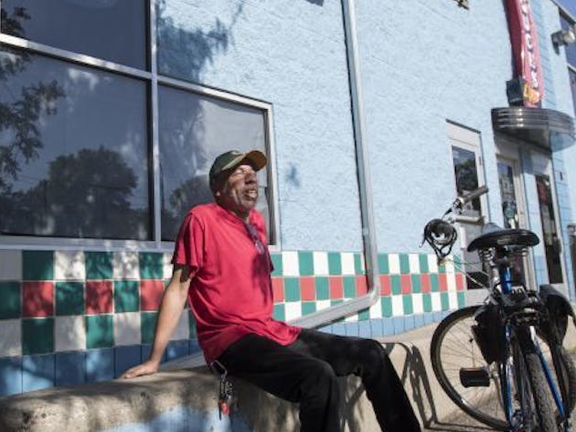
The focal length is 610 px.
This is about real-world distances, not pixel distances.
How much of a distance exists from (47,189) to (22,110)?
55 cm

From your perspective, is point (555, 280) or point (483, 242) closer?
point (483, 242)

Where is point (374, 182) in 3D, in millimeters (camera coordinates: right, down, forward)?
(861, -368, 6647)

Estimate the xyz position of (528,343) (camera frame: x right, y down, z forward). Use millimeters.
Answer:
(977, 525, 2790)

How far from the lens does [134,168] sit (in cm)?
445

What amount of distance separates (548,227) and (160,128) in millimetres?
8208

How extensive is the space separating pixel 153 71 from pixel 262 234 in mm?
2056

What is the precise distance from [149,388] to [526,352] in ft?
5.16

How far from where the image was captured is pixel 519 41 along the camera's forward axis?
10.5 metres

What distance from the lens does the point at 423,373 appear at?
164 inches

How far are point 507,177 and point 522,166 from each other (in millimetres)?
513

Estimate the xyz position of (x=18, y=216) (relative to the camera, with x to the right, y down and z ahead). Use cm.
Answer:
(-171, 0, 365)

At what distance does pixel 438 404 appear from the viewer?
421cm

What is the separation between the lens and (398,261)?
22.4 feet

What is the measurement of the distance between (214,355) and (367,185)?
4.07 meters

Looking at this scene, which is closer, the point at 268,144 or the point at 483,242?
the point at 483,242

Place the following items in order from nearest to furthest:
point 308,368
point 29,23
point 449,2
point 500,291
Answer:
point 308,368 → point 500,291 → point 29,23 → point 449,2

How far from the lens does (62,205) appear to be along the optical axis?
392cm

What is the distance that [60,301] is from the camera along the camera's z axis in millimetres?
3709

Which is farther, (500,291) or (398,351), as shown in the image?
(398,351)

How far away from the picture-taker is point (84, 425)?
6.46 ft

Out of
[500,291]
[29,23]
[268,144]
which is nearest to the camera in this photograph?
[500,291]

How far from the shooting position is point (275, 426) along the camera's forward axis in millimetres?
2894
